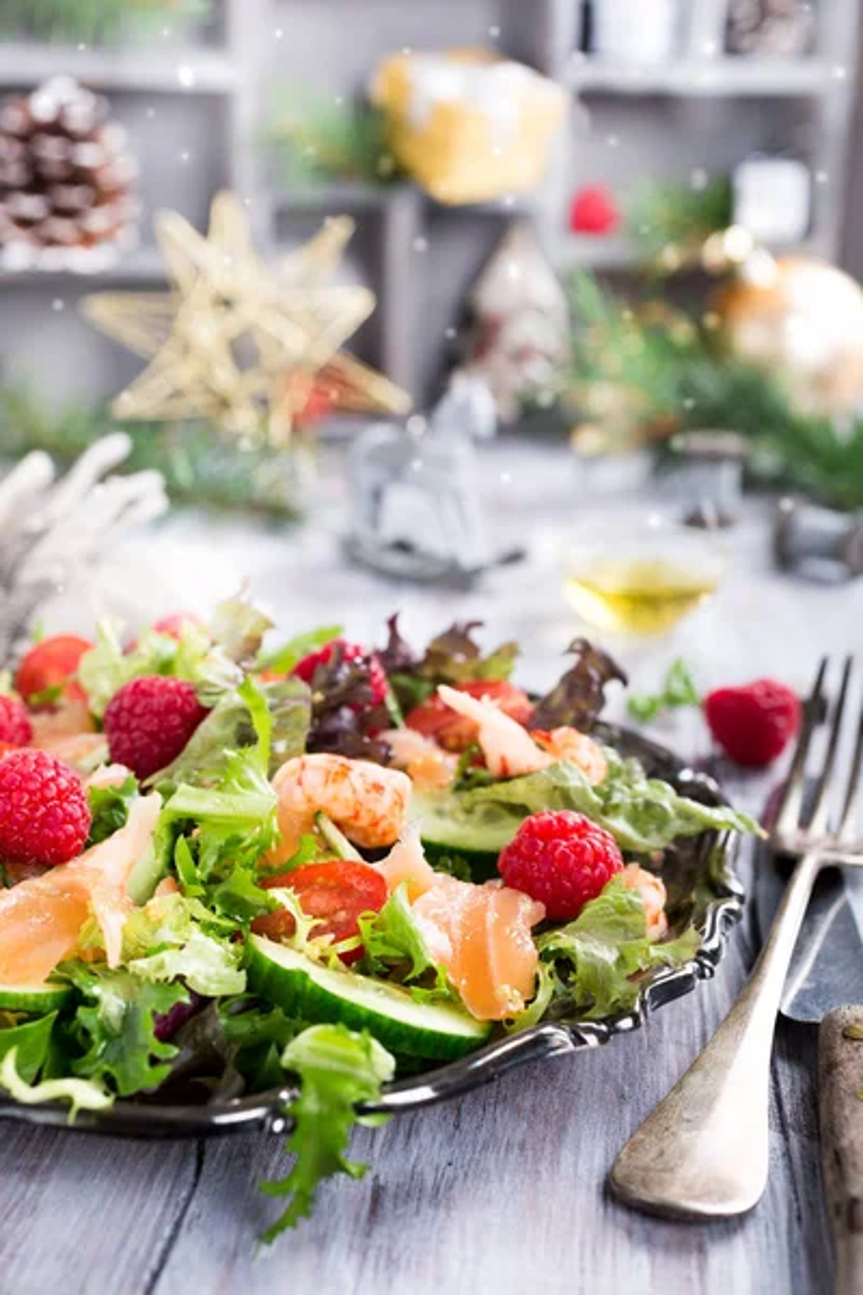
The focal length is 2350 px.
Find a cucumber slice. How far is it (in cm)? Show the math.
Location: (361, 1004)
Edge pixels: (249, 963), (477, 1045)
Apparent size = sqrt((477 - 249)^2 + (1045 - 963)^2) = 242 px
Physical size: about 4.1 cm
Distance = focal length * physical size / apparent size = 2350 * 4.1 / 242 = 39.8 cm
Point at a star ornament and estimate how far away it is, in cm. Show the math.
Location: (244, 331)
Edge pixels: (85, 309), (408, 400)
Apparent size = sqrt((408 - 85)^2 + (400 - 309)^2) = 336 px
Physical size: about 14.7 cm
Distance = focal length * physical size / apparent size = 2350 * 14.7 / 336 = 102.8 cm
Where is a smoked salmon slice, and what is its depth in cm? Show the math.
Location: (482, 942)
Edge pixels: (439, 875), (521, 1009)
Apparent size = sqrt((521 - 439)^2 + (1009 - 875)^2) = 157 px
Physical size: about 2.8 cm
Distance = focal length * physical size / apparent size = 2350 * 2.8 / 157 = 41.9 cm
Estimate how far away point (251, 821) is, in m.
0.428
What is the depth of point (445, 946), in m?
0.412
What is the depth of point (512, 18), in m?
1.114
